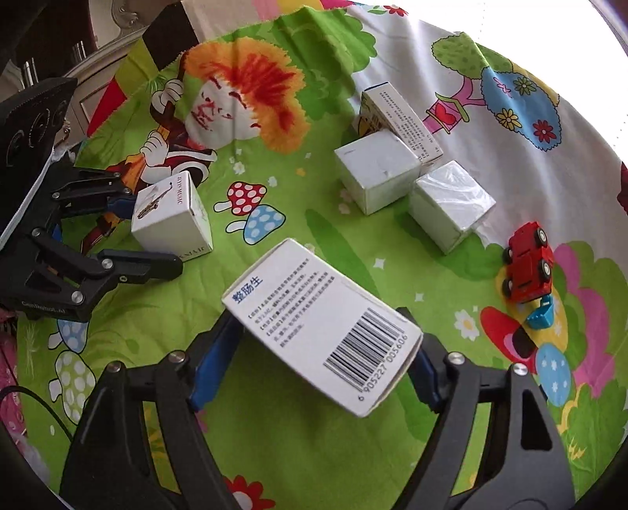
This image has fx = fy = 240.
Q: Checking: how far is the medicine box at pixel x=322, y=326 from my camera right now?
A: 3.2 inches
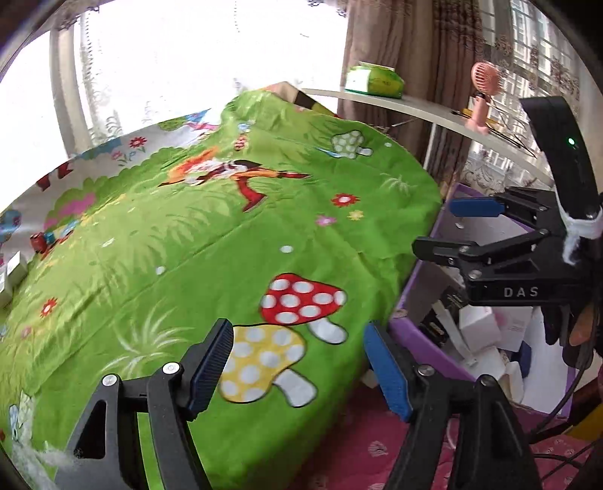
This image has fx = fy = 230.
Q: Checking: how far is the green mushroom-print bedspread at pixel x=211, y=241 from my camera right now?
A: 8.7 inches
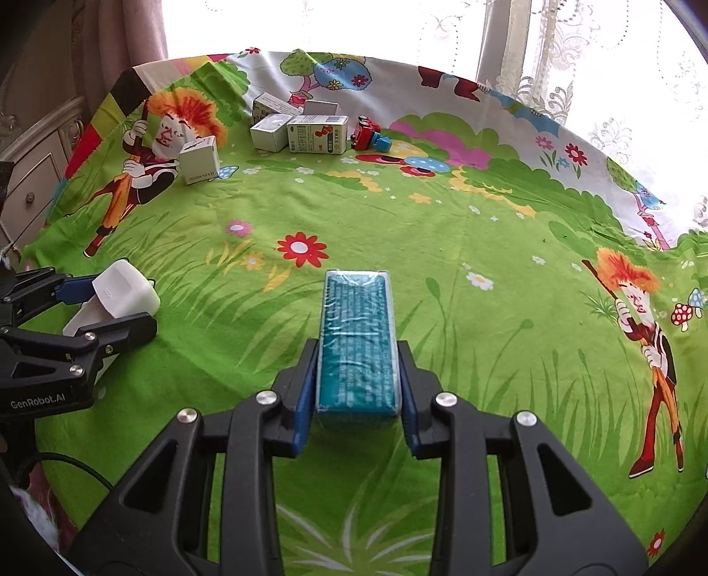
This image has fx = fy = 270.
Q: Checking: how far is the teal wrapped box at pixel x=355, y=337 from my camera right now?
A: 4.0 inches
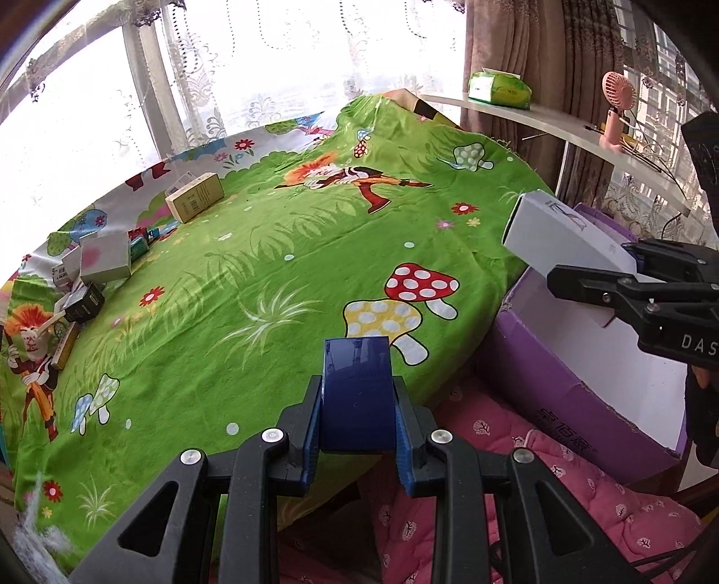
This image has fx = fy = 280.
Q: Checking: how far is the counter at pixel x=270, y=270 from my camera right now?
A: 10.7 inches
